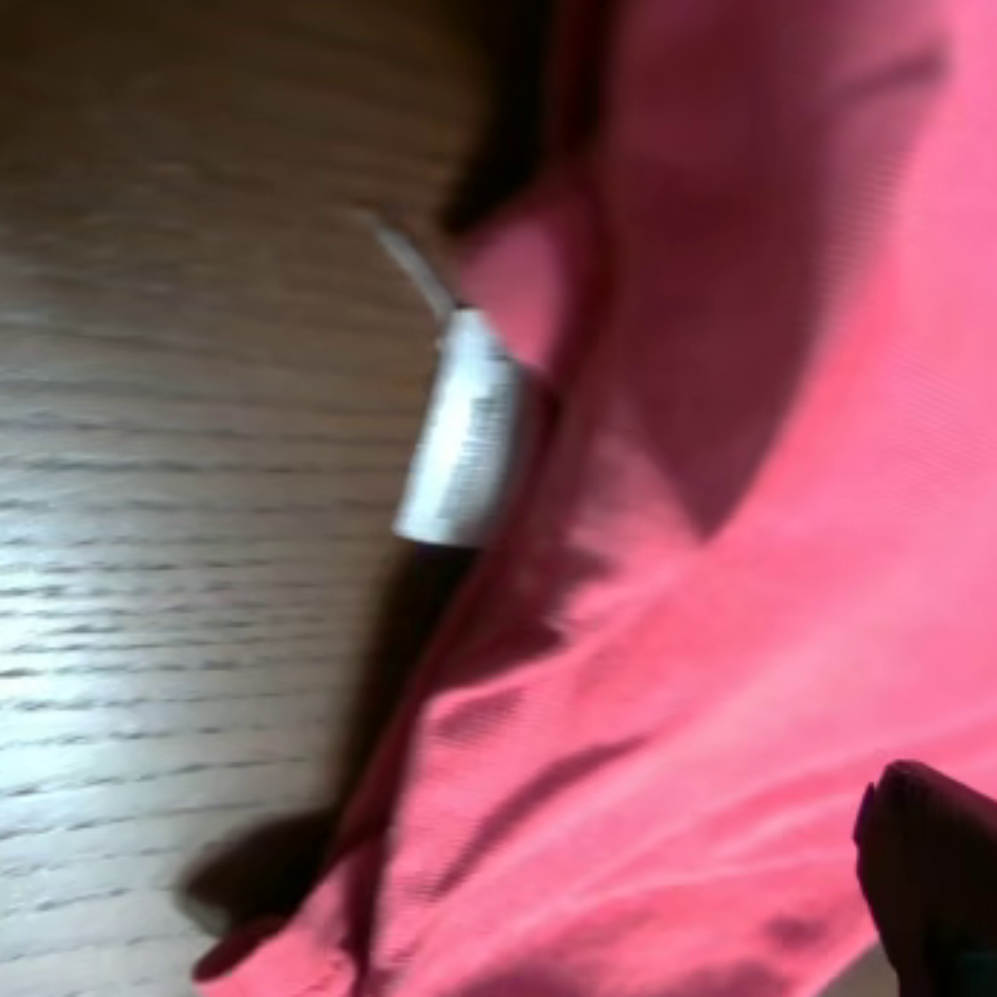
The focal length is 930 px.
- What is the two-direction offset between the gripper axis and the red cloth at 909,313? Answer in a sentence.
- Pointing the fingers straight at the red cloth at 909,313 calls for a shift of 60 millimeters to the right and 41 millimeters up.
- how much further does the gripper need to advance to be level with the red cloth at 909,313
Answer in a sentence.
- Projected onto the approach axis, the distance from the fingertips to the red cloth at 909,313 comes to 40 millimeters.
